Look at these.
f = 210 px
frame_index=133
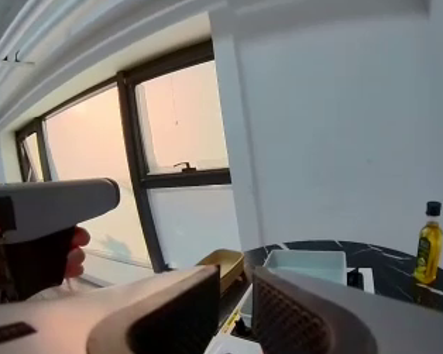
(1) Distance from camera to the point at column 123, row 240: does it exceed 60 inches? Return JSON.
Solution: {"estimate": true}
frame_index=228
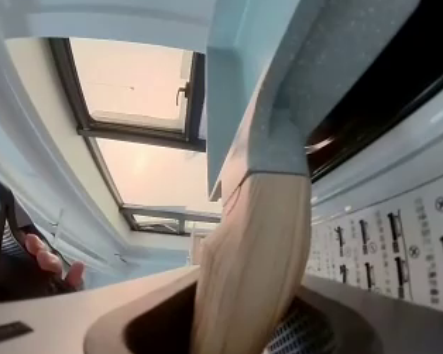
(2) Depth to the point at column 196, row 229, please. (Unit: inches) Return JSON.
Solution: {"estimate_in": 115.9}
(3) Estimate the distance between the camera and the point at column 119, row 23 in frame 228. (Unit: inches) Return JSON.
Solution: {"estimate_in": 25.7}
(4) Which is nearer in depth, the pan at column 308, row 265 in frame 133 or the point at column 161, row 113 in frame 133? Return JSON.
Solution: {"estimate": "pan at column 308, row 265 in frame 133"}
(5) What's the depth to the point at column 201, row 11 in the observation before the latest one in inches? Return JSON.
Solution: {"estimate_in": 37.3}
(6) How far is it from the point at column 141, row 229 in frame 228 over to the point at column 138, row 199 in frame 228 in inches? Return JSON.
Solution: {"estimate_in": 47.3}
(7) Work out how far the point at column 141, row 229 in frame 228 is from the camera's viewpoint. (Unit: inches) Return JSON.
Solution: {"estimate_in": 149.3}
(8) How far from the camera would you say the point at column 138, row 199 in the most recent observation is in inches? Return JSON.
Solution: {"estimate_in": 111.7}
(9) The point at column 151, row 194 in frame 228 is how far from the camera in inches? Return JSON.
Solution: {"estimate_in": 105.1}
